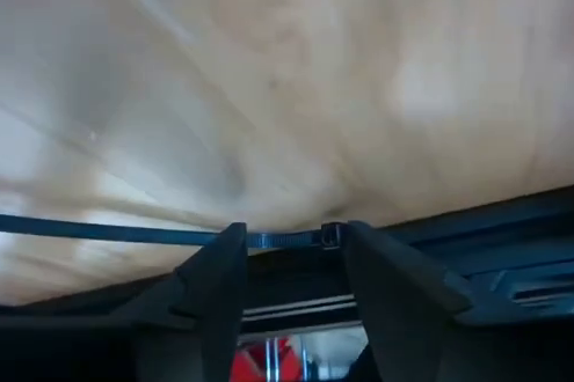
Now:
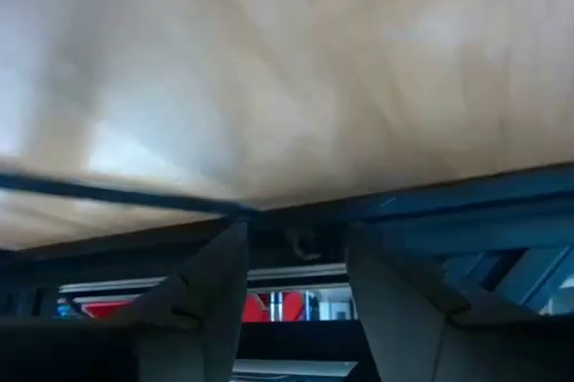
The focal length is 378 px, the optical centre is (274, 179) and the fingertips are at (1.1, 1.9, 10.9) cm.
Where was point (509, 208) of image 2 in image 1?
[467, 240]
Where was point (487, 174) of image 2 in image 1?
[443, 212]
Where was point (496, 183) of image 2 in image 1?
[453, 220]
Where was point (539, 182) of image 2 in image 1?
[488, 215]
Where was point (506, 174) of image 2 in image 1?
[461, 210]
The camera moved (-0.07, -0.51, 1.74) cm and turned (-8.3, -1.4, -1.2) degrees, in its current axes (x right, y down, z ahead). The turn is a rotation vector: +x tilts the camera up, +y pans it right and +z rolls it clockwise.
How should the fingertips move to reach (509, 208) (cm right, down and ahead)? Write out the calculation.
Same point in image 1: (467, 240)
Lens distortion: small
Corrected for the turn = (467, 240) rotated by (8.3, 1.4, 1.2) degrees = (475, 189)
Shift in x = 475 - 509 = -34 px
Pixels from centre = 475 - 274 = 201 px
Depth = (focal length · move right - pixels from centre · move ahead) / shift = (378 · (-0.07) - 201 · 1.74) / (-34) = (-26.46 - 349.74) / (-34) = -376.2 / (-34) = 11.1 cm
Right of the camera = (x - centre x) · depth / focal length = (509 - 274) · 11.1 / 378 = 6.9 cm
Down from the camera = (y - centre y) · depth / focal length = (208 - 179) · 11.1 / 378 = 0.9 cm
From the fingertips = (right, down, depth) - fingertips = (6.9, 0.9, 11.1) - (1.1, 1.9, 10.9) = (5.8, -1.0, 0.2) cm
Is that point where the fingertips would close? no
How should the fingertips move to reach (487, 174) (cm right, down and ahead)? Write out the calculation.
Same point in image 1: (443, 212)
Lens distortion: small
Corrected for the turn = (443, 212) rotated by (8.3, 1.4, 1.2) degrees = (454, 161)
Shift in x = 454 - 487 = -33 px
Pixels from centre = 454 - 274 = 180 px
Depth = (focal length · move right - pixels from centre · move ahead) / shift = (378 · (-0.07) - 180 · 1.74) / (-33) = (-26.46 - 313.2) / (-33) = -339.66 / (-33) = 10.3 cm
Right of the camera = (x - centre x) · depth / focal length = (487 - 274) · 10.3 / 378 = 5.8 cm
Down from the camera = (y - centre y) · depth / focal length = (174 - 179) · 10.3 / 378 = -0.1 cm
From the fingertips = (right, down, depth) - fingertips = (5.8, -0.1, 10.3) - (1.1, 1.9, 10.9) = (4.7, -2.0, -0.6) cm
Is that point where the fingertips would close? no
